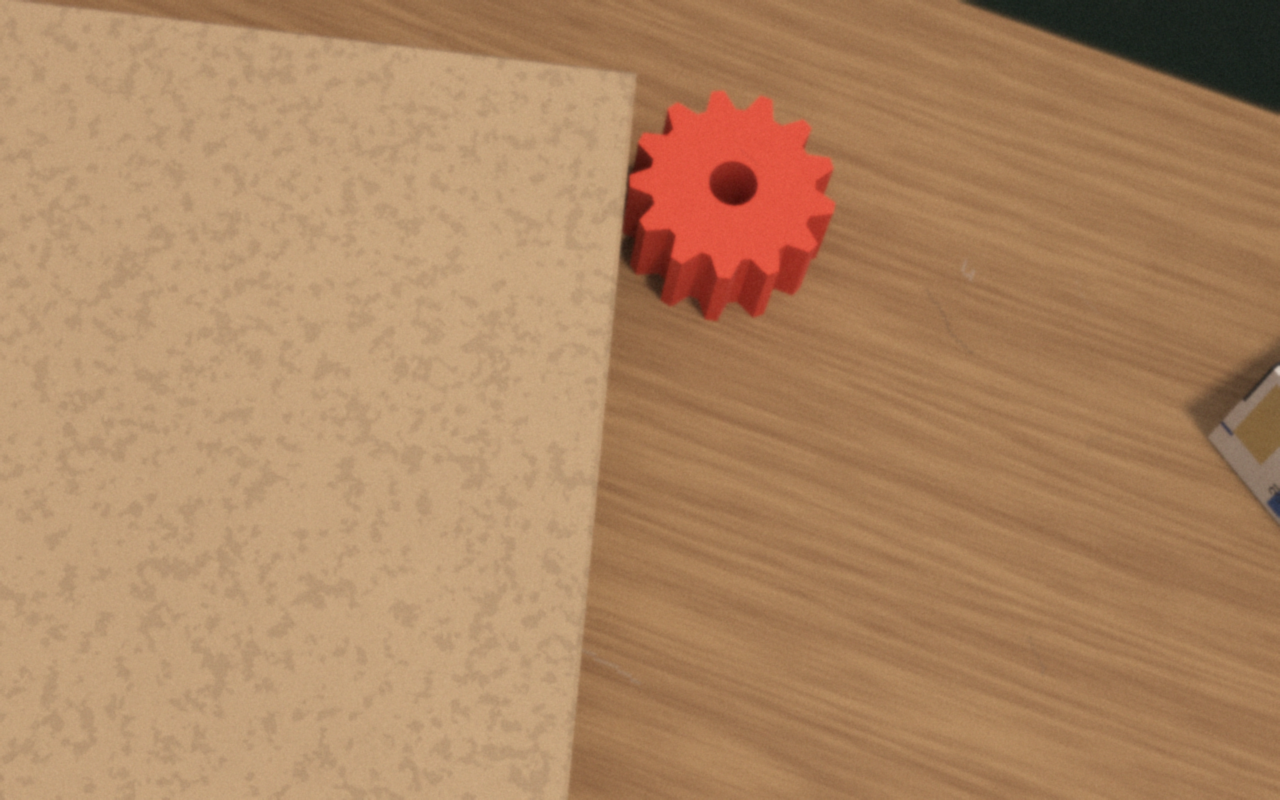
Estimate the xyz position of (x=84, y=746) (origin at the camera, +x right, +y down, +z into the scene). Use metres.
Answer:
(-0.082, 0.051, 0.360)

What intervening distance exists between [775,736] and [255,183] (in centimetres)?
12.2

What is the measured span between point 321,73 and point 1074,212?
135 millimetres

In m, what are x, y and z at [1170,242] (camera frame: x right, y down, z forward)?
(0.094, -0.028, 0.433)

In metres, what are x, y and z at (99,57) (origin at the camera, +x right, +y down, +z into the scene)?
(-0.088, -0.056, 0.400)

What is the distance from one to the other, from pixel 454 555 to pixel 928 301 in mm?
101

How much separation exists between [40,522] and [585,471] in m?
0.08

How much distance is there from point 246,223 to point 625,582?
85mm

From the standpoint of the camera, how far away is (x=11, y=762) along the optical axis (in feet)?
1.18

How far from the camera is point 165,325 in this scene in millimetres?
384

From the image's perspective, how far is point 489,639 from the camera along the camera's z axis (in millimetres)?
371

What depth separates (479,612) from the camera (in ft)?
1.22

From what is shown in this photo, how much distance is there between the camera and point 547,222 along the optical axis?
1.301 feet

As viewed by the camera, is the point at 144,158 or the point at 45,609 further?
the point at 144,158

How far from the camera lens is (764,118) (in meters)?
0.41

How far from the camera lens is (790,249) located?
0.41 metres

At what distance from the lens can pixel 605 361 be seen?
389 mm

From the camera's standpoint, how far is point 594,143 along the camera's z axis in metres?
0.40

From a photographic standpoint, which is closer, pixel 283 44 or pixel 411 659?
pixel 411 659

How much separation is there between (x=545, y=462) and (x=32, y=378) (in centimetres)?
8.1

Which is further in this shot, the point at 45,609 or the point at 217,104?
the point at 217,104
